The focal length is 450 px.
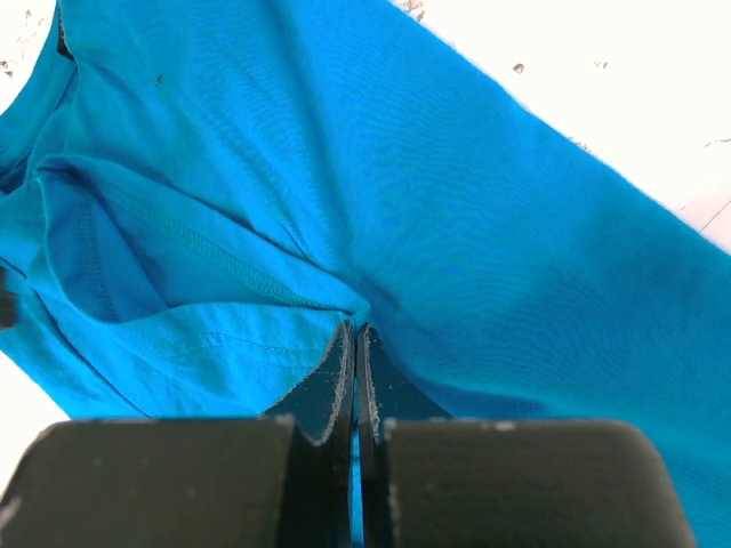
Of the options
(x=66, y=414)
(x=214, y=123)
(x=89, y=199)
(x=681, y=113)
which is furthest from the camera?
(x=66, y=414)

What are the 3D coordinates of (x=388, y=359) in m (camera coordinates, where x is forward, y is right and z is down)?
(0.113, 0.006, 0.021)

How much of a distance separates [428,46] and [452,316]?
3.34 inches

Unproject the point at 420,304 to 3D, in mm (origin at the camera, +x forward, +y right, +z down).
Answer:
(150, 19, 10)

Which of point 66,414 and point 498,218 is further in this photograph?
point 66,414

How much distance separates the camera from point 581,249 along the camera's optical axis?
13.2cm

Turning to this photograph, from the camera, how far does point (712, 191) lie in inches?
4.91

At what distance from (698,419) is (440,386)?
7.5 centimetres

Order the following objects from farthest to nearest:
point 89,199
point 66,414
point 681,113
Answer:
point 66,414, point 89,199, point 681,113

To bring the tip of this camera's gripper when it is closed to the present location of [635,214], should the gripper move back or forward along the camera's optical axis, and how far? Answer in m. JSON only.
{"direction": "back", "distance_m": 0.021}

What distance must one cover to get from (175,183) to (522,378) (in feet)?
0.482

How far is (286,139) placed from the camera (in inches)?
5.89

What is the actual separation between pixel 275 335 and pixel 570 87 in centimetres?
12.7

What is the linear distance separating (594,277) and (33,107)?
247mm

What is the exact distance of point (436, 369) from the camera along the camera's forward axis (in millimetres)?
151

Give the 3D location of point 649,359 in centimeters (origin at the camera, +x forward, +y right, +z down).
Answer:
(13.0, 8.4, 2.5)

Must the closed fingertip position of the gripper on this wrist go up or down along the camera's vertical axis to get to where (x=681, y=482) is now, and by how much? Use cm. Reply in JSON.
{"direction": "down", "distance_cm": 4.4}

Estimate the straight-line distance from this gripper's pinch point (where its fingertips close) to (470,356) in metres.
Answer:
0.038

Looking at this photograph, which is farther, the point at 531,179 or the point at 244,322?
the point at 244,322

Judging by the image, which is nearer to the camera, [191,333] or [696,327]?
[696,327]

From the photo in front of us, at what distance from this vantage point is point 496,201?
136 millimetres

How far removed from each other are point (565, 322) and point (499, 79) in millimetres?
79

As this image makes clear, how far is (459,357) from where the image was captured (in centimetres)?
14.9

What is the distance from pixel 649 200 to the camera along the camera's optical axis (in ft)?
0.413

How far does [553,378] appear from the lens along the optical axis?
14.0cm

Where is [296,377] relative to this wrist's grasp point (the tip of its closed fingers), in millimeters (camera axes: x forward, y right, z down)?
(18, -23, 18)

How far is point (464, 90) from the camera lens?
133 mm
